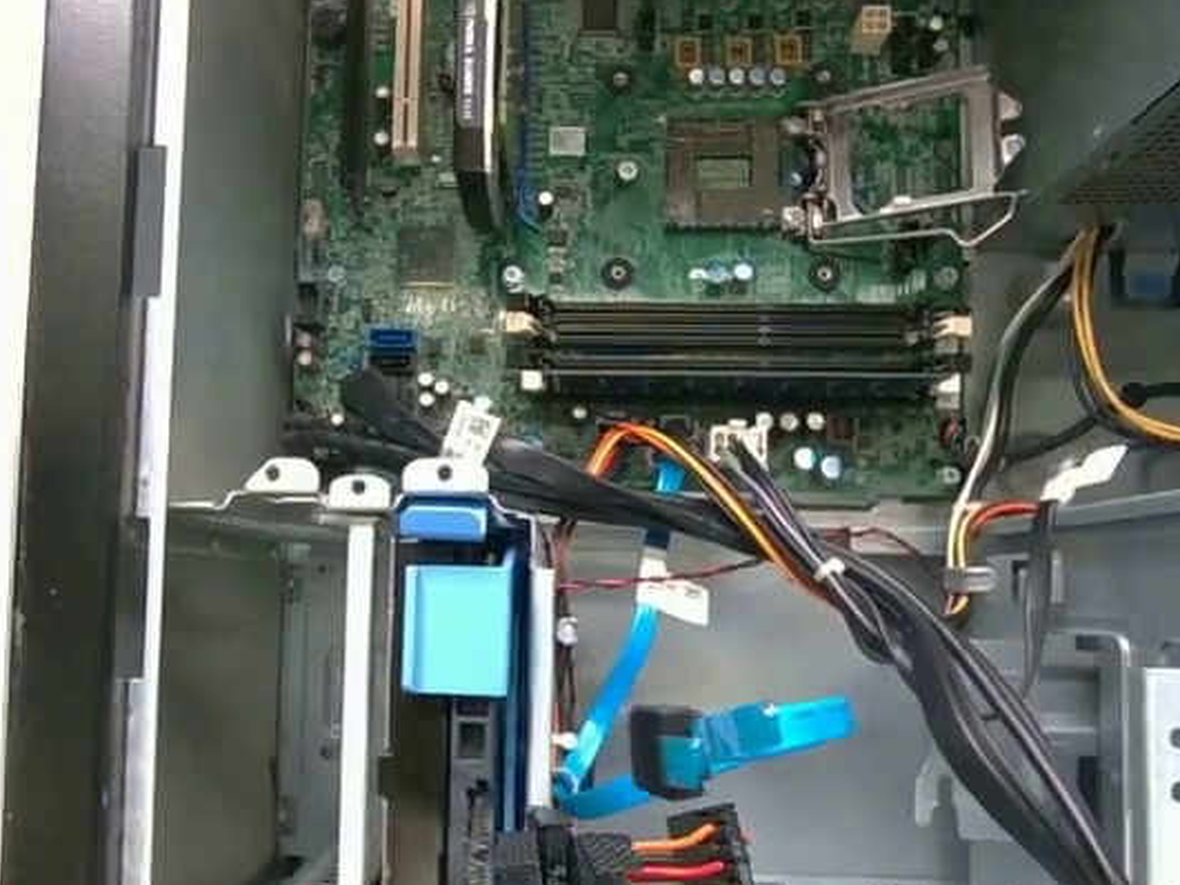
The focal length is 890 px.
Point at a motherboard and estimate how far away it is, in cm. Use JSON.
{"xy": [554, 234], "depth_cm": 32.5}
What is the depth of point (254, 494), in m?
0.186
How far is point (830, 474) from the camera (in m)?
0.307
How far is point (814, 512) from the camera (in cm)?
31.9
